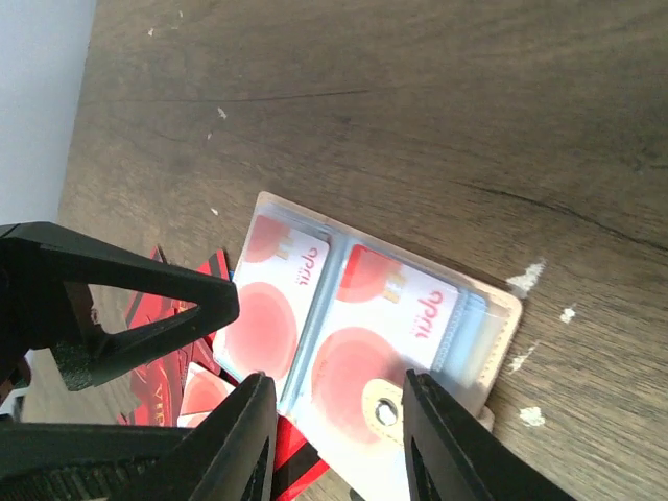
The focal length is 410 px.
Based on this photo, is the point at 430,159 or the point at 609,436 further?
the point at 430,159

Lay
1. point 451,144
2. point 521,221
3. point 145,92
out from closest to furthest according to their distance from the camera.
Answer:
point 521,221
point 451,144
point 145,92

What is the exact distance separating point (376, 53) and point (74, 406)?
0.477m

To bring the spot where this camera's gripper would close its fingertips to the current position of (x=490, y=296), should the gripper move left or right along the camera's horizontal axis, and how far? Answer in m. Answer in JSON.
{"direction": "right", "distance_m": 0.054}

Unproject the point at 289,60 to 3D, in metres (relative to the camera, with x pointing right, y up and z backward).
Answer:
(-0.025, 0.114, -0.243)

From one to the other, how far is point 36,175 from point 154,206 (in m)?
0.375

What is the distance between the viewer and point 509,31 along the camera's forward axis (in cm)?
15.2

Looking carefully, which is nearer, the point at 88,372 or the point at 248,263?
the point at 88,372

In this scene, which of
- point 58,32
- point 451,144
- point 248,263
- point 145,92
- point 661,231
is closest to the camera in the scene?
point 661,231

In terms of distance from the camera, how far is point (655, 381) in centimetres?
11.4

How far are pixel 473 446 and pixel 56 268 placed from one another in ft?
0.471

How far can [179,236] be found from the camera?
316mm

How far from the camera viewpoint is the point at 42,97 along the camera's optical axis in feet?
1.872

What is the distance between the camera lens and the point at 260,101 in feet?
0.850

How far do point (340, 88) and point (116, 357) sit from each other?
0.163 metres

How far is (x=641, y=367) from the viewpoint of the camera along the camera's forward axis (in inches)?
4.59

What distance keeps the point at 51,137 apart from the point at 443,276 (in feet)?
2.136

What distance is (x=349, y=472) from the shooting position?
6.83 inches

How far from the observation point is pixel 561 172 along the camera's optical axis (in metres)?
0.136

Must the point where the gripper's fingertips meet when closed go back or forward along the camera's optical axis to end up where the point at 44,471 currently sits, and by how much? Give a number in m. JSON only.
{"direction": "back", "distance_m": 0.022}

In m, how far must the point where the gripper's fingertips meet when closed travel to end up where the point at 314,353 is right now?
0.097

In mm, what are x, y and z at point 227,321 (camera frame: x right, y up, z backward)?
(-41, -28, -161)

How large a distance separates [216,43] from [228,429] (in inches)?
12.21

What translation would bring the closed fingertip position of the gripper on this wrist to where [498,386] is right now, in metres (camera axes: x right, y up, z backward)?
(0.057, -0.014, -0.048)

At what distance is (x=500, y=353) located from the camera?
0.456ft

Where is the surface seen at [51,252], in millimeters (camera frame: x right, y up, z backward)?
(-96, -1, -138)

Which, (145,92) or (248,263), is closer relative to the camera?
(248,263)
